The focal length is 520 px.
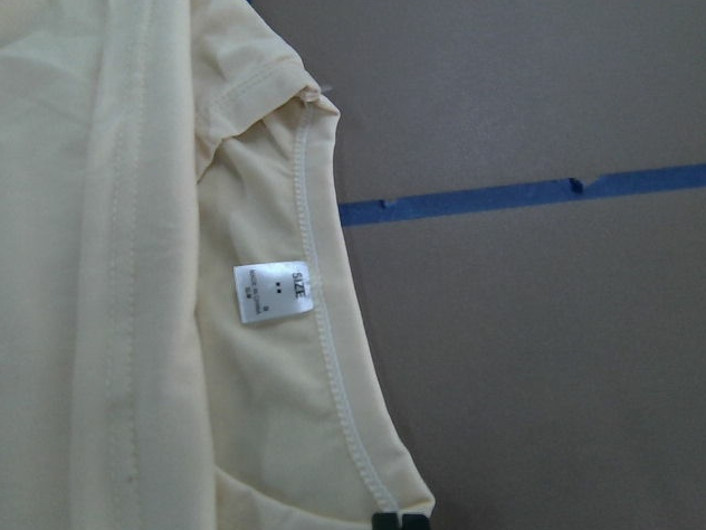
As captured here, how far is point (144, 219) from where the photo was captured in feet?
0.603

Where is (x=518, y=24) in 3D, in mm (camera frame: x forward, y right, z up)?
(232, 75, 109)

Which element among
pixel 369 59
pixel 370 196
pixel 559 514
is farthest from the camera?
pixel 369 59

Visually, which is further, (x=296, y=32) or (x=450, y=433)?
(x=296, y=32)

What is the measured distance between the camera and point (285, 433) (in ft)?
0.542

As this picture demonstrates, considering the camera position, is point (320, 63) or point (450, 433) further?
point (320, 63)

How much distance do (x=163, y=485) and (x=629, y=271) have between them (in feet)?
0.561

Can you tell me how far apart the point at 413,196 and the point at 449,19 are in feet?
0.307

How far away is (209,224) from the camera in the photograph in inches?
7.68

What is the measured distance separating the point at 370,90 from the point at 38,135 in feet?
0.456

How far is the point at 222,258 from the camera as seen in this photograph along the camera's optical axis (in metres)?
0.188

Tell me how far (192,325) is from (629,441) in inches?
5.78

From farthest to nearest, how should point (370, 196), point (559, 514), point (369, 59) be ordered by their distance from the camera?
point (369, 59), point (370, 196), point (559, 514)

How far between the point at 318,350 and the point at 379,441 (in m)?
0.035

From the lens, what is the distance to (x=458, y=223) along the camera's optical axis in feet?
0.642

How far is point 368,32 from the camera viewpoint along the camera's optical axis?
0.235 m

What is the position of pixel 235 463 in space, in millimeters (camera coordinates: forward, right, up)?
(166, -38, -63)

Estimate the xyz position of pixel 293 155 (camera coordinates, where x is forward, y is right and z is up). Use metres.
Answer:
(0.206, -0.024, 0.043)

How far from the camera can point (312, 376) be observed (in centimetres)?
17.0

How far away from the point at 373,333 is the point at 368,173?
0.066 meters

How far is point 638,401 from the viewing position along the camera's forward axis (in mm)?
167

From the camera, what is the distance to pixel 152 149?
0.648ft

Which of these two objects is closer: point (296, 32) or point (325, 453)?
point (325, 453)
